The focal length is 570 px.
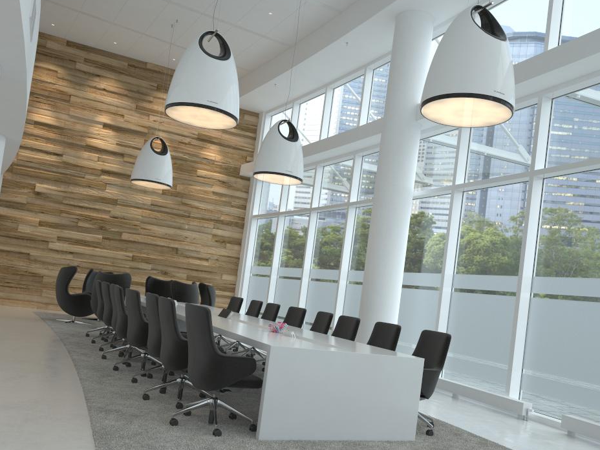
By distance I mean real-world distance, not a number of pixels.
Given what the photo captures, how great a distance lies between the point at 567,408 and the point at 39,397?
577cm

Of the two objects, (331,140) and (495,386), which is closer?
(495,386)

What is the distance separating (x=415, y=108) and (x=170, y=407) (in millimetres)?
6673

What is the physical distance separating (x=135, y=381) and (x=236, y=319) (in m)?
1.83

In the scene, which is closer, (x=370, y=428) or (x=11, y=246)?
(x=370, y=428)

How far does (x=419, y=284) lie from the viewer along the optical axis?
9705 mm

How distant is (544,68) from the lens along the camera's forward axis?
24.1ft

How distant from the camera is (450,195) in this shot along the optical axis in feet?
31.0

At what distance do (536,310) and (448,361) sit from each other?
6.03 feet

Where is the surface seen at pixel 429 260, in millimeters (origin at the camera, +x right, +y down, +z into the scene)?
(2174, 604, 9597)

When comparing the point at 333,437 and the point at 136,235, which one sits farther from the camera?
the point at 136,235

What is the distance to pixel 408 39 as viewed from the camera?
9877 millimetres

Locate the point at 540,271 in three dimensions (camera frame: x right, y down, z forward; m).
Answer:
(3.14, 0.60, 7.46)

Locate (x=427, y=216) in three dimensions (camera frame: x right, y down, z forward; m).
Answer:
(2.18, -0.13, 9.88)

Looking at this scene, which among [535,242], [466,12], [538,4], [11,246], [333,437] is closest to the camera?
[333,437]

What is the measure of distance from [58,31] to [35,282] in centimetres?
610

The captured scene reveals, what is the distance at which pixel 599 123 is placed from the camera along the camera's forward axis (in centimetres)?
708

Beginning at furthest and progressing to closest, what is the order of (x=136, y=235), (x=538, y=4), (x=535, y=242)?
(x=136, y=235) → (x=538, y=4) → (x=535, y=242)

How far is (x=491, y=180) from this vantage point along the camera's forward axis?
27.5 ft

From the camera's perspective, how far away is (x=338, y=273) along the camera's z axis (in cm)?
1215

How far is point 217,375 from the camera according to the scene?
4.34 meters

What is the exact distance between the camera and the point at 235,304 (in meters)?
10.7

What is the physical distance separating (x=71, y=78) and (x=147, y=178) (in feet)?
14.7
